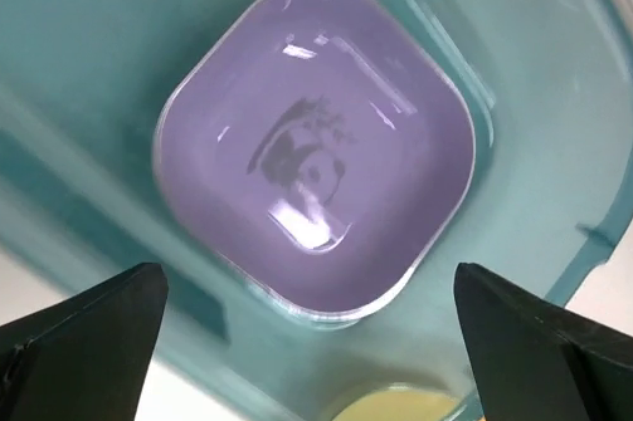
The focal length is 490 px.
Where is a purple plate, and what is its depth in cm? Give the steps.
Position in the image: (313, 153)
Endpoints: (205, 57), (436, 236)
Size in pixels = √((436 − 205)² + (236 − 57)²) = 292 px
Real size ≈ 15.5 cm
Distance = focal length × real size / size in pixels = 490 × 15.5 / 292 = 26.0 cm
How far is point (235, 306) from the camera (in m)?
0.258
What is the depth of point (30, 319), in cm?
9.9
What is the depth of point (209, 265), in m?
0.257
